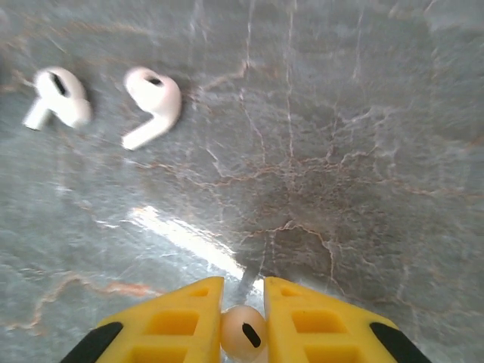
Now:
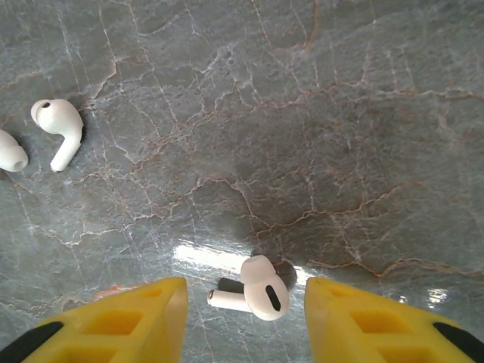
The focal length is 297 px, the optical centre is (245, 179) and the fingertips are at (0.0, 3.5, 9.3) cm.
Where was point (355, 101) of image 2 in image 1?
out of view
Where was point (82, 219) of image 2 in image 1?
[129, 205]
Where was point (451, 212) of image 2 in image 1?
out of view
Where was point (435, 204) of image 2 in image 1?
out of view
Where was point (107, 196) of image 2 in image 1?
[173, 195]
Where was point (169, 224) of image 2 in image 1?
[233, 251]
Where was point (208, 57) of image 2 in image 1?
[357, 109]
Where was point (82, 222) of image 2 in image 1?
[128, 209]
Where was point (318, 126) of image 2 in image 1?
[441, 225]
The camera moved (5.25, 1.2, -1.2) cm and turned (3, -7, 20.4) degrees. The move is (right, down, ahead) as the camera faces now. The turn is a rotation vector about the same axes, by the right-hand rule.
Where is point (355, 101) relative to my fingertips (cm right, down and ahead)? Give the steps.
Same point in image 1: out of view, so can't triangulate
Estimated depth ~ 9.3 cm
Right of the camera = (x - centre x) * depth / focal length = (355 - 245) * 9.3 / 297 = 3.4 cm
Down from the camera = (y - centre y) * depth / focal length = (101 - 179) * 9.3 / 297 = -2.4 cm
Offset = (right, down, depth) - fingertips = (3.4, -2.4, 9.3) - (0.0, 3.5, 9.3) = (3.4, -5.9, 0.0) cm
Between the fingers? no
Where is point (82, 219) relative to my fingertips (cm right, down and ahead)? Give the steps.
Same point in image 1: (129, 205)
Lens distortion: small
Corrected for the turn = (129, 205) rotated by (-3, 7, -20.4) degrees = (186, 251)
Disparity in x = 186 - 82 = 104 px
Pixels from centre = 186 - 245 = -59 px
Depth = (focal length * move right - pixels from centre * move ahead) / disparity = (297 * 5.25 - (-59) * (-1.2)) / 104 = (1559.25 - 70.8) / 104 = 1488.45 / 104 = 14.3 cm
Right of the camera = (x - centre x) * depth / focal length = (82 - 245) * 14.3 / 297 = -7.8 cm
Down from the camera = (y - centre y) * depth / focal length = (219 - 179) * 14.3 / 297 = 1.9 cm
Offset = (right, down, depth) - fingertips = (-7.8, 1.9, 14.3) - (0.0, 3.5, 9.3) = (-7.8, -1.6, 5.0) cm
Between the fingers? no
